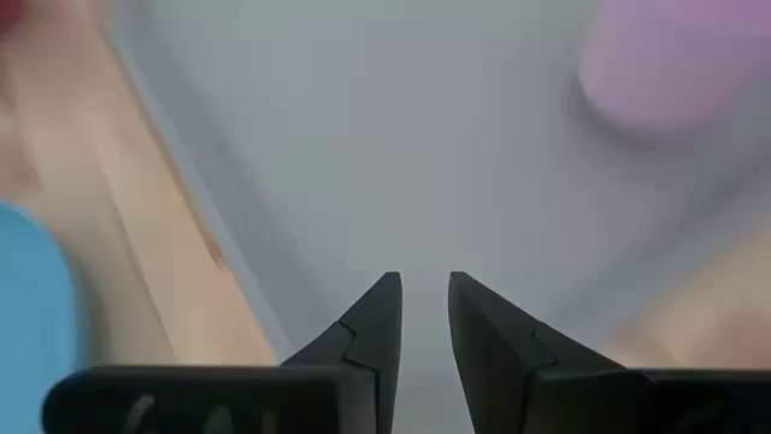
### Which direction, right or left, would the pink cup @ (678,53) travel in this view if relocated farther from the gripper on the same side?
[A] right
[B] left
[A]

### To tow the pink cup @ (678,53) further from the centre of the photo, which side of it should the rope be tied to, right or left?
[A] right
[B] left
[A]

